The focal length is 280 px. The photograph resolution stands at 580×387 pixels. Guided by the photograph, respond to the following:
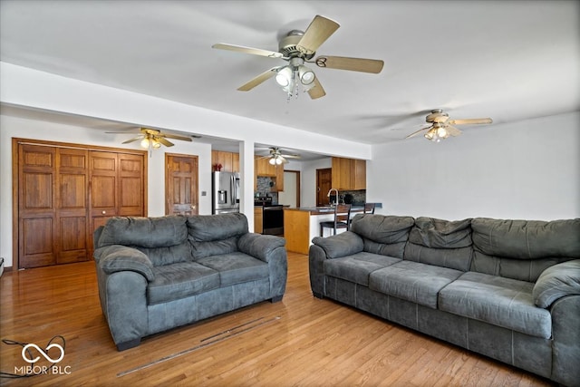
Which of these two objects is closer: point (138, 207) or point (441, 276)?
point (441, 276)

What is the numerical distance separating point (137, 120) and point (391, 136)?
462cm

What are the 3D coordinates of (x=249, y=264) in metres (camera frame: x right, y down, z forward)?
(-0.42, 0.73, 2.89)

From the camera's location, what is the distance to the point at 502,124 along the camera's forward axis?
190 inches

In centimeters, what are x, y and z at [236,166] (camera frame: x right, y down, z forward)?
(-133, -68, 706)

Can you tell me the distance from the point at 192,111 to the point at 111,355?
2832 mm

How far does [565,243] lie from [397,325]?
1514 mm

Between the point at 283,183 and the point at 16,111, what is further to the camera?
the point at 283,183

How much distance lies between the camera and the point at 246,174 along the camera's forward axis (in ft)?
14.0

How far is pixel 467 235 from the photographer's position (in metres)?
2.84

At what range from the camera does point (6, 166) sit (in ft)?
13.8

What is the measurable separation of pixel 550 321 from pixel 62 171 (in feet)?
20.6

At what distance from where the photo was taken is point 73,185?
4.79 m

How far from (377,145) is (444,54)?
4375 mm

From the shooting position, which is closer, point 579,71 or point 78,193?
point 579,71

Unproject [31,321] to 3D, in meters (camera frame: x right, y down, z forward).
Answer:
(-2.41, 1.19, 2.61)

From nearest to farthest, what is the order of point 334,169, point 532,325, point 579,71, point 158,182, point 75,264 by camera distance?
point 532,325 < point 579,71 < point 75,264 < point 158,182 < point 334,169

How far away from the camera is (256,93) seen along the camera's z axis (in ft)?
10.9

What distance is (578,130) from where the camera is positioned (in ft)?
13.5

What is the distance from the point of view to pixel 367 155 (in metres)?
6.75

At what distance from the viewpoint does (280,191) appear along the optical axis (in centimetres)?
838

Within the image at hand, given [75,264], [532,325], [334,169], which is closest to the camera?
[532,325]

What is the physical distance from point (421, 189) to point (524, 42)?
4.09 meters
